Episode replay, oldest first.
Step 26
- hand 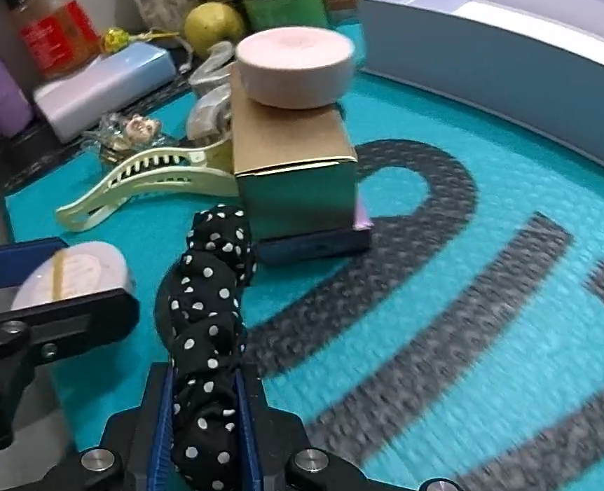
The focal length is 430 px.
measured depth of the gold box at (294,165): 0.15 meters.
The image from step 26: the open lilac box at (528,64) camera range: 0.20 meters.
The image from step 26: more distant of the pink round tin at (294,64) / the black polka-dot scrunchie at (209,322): The pink round tin.
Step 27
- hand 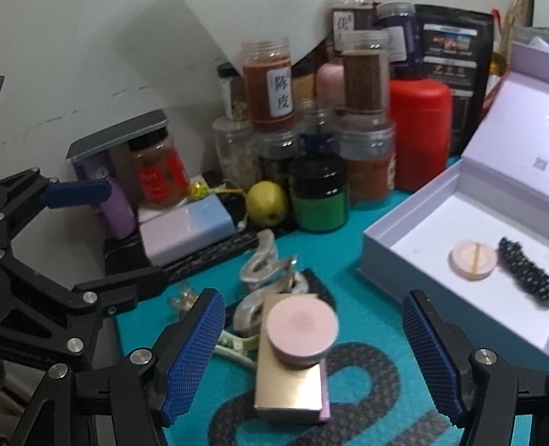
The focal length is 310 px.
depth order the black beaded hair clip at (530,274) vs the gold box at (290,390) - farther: The black beaded hair clip.
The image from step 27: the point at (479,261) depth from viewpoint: 0.28 meters.
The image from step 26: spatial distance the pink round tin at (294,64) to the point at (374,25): 0.14 meters.
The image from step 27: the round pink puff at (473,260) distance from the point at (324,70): 0.33 meters.
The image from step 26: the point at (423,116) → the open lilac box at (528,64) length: 0.07 meters.
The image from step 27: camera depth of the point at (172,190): 0.41 meters.
